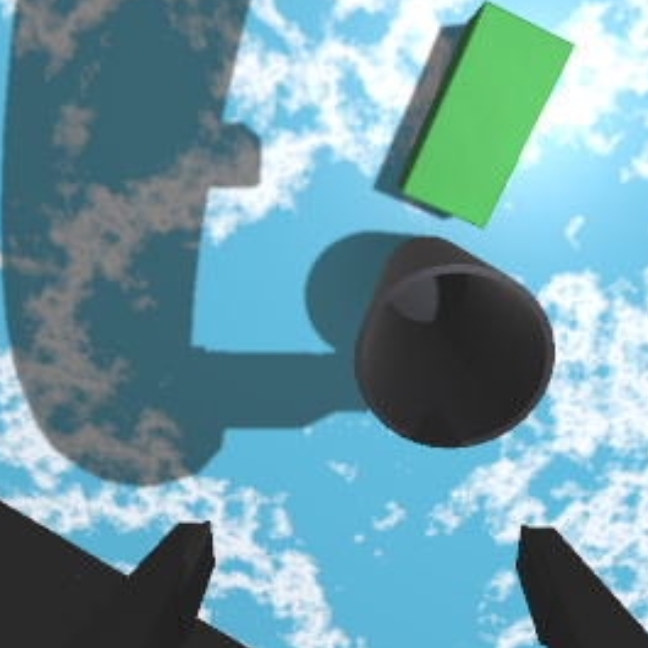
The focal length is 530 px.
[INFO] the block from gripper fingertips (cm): 17
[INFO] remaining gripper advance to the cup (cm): 13
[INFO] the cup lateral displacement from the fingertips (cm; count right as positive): +4
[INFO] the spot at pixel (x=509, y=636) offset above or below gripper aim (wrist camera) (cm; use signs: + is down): +24
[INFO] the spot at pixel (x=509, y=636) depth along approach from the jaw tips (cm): 16
